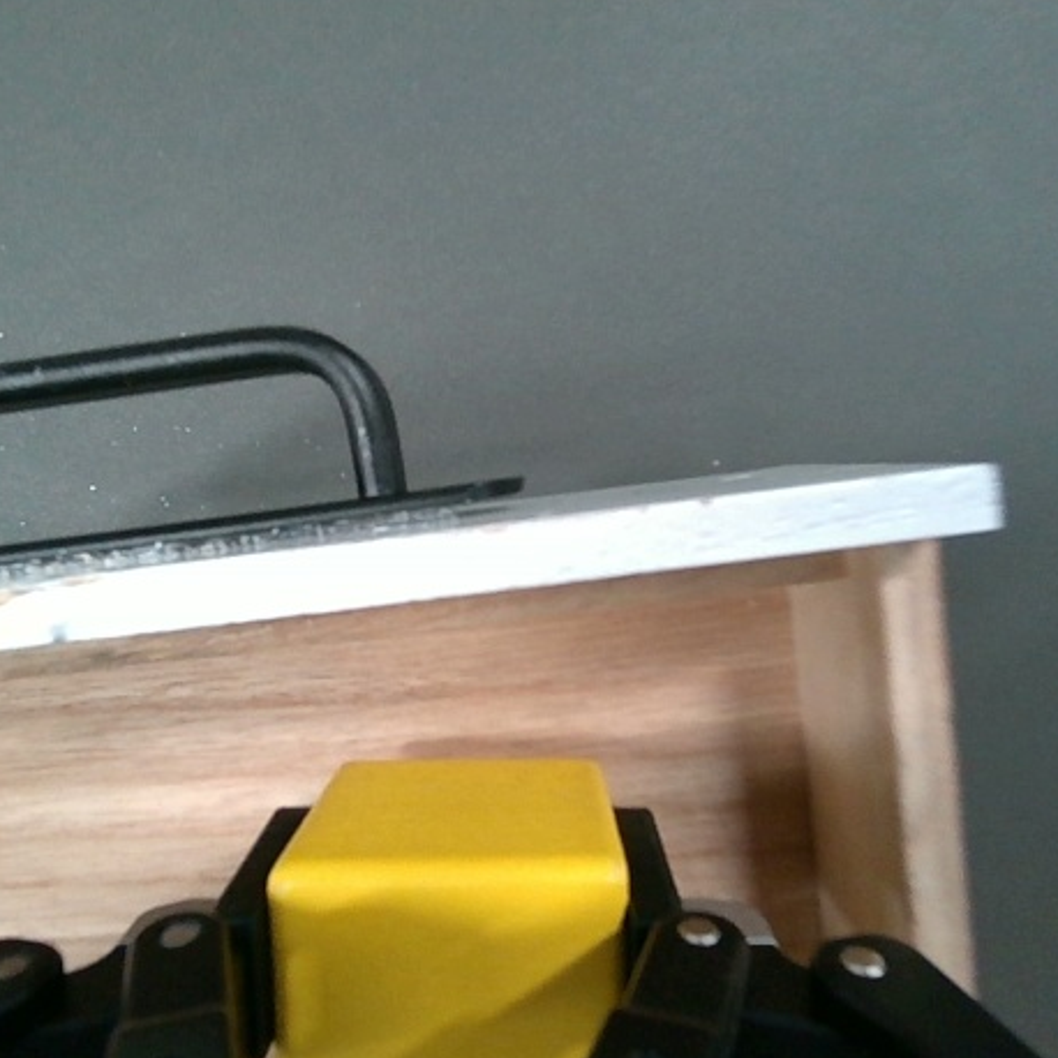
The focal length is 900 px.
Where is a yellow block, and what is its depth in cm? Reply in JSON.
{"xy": [453, 892], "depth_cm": 11.9}
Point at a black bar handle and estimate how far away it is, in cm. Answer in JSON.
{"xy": [257, 352], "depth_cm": 15.1}
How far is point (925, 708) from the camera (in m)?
0.137
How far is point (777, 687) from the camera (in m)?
0.187
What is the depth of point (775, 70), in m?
0.288
